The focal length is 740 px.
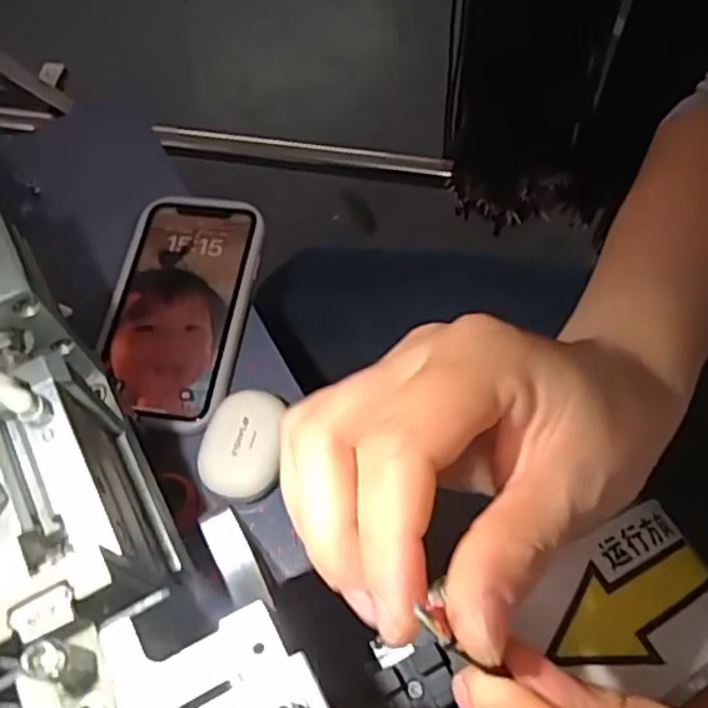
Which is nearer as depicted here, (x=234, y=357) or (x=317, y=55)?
(x=234, y=357)

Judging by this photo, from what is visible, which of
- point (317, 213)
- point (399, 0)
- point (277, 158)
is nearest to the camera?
point (277, 158)

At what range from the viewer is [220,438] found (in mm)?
387

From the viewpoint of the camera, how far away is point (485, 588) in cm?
15.2

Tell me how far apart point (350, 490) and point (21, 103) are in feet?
3.36

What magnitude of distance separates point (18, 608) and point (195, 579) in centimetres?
8.8

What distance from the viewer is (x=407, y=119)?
5.822ft

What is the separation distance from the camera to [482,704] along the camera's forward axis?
0.16 meters

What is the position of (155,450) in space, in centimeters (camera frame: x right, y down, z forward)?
(-10.9, 5.3, 40.3)

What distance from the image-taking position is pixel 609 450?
184 mm

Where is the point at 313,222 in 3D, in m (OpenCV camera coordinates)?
(-0.070, -0.227, 1.266)

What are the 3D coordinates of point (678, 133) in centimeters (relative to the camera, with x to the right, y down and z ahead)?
(14.0, -9.5, 31.8)

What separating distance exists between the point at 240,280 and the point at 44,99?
0.74 m

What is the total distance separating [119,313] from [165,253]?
4.8cm

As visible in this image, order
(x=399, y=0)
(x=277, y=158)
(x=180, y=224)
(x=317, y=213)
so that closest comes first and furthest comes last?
(x=180, y=224) → (x=277, y=158) → (x=317, y=213) → (x=399, y=0)

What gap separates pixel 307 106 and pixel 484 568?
5.581 ft

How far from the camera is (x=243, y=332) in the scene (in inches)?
17.42

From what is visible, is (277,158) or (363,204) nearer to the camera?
(277,158)

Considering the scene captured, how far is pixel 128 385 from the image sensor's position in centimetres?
42.1

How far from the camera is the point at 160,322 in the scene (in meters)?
0.44

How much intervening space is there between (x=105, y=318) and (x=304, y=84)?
4.490 ft

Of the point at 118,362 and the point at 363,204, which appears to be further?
the point at 363,204

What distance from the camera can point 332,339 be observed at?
529 millimetres
